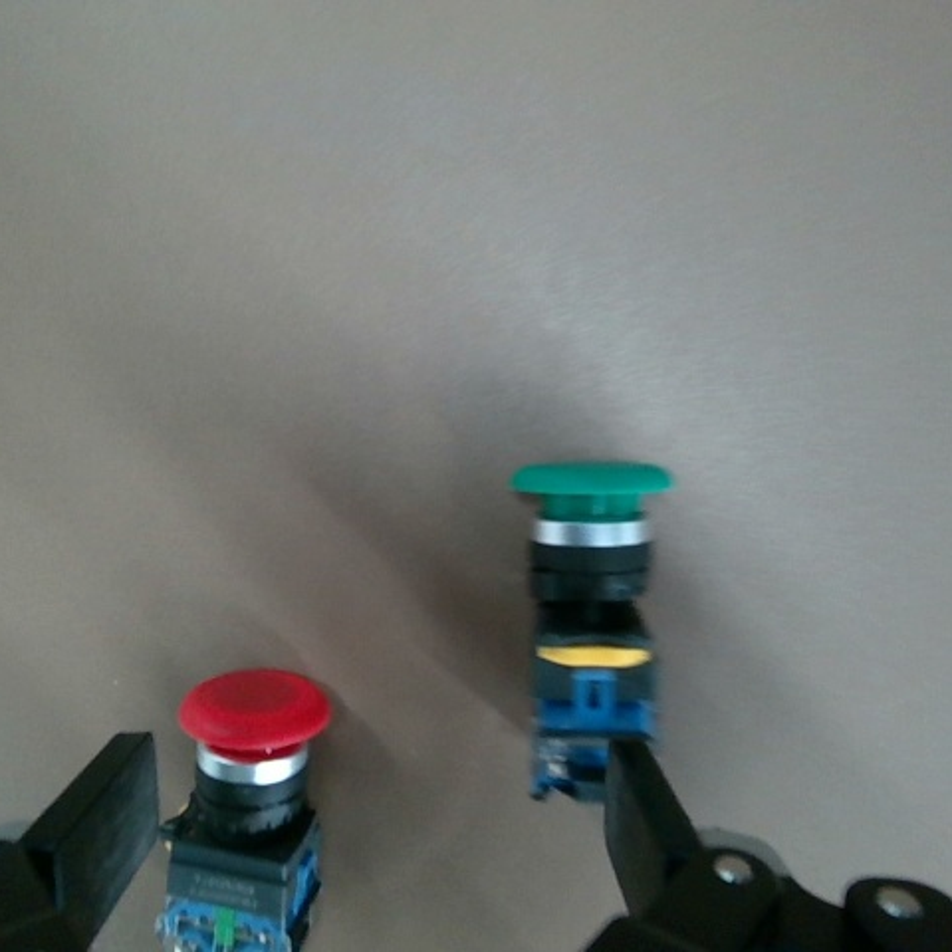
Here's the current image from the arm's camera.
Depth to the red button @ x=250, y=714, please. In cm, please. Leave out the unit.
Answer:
19.4
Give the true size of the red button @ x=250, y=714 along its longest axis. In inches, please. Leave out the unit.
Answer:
1.5
